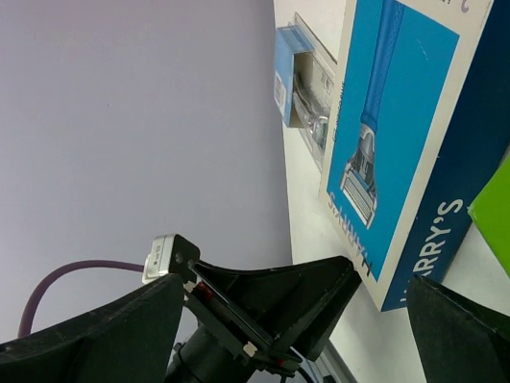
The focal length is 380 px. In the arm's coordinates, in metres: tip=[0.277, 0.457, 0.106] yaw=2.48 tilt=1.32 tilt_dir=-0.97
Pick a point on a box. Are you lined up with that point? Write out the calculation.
Box: pixel (437, 77)
Going straight down, the gripper lands at: (434, 252)
Error right in the image ~ -0.022 m
Error up in the image ~ 0.068 m
Image right, in the arm's axes = (cos(yaw), sin(yaw)) = (cos(2.48), sin(2.48)) = (-0.789, 0.614)
Image up, in the arm's axes = (-sin(yaw), cos(yaw)) = (-0.614, -0.789)
Move = error right * image right + error up * image up = -0.022 * (-0.789, 0.614) + 0.068 * (-0.614, -0.789) = (-0.024, -0.067) m
New position = tip + move = (0.277, 0.457) + (-0.024, -0.067) = (0.253, 0.390) m
Length of the move = sqrt((-0.024)**2 + (-0.067)**2) = 0.071 m
Lined up (within 0.02 m)? 0.071 >= 0.02, so no
